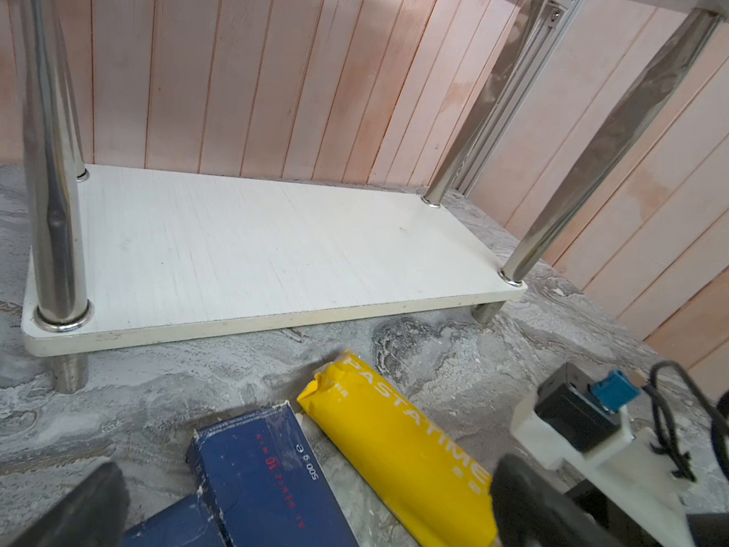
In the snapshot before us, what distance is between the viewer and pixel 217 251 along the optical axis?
0.988 feet

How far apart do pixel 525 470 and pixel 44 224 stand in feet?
0.699

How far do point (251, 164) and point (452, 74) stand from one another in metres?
0.426

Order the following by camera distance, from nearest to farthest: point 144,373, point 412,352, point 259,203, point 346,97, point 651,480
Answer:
point 651,480 → point 144,373 → point 259,203 → point 412,352 → point 346,97

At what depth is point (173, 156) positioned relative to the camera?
1.676ft

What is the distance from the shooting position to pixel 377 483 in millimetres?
272

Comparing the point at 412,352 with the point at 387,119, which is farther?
the point at 387,119

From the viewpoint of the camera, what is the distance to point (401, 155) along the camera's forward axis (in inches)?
31.19

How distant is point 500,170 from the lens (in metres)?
0.890

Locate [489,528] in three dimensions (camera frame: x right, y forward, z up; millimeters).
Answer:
(77, 258, -152)

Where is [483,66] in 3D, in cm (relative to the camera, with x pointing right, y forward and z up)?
(22.8, 78.2, 38.6)

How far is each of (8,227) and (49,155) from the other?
9.95 inches

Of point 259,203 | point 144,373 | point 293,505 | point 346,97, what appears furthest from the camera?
point 346,97

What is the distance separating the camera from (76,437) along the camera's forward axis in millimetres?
216

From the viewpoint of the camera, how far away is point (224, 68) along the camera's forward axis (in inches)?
19.07

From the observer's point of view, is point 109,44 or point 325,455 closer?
point 325,455

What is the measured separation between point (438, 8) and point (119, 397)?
693 millimetres

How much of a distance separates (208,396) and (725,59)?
847 mm

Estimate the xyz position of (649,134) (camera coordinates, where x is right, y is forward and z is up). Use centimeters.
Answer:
(47.3, 71.4, 22.4)

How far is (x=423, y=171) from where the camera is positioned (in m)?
0.864

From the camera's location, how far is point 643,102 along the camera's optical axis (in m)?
0.375

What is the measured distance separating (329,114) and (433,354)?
414mm

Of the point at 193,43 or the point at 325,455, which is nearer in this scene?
the point at 325,455
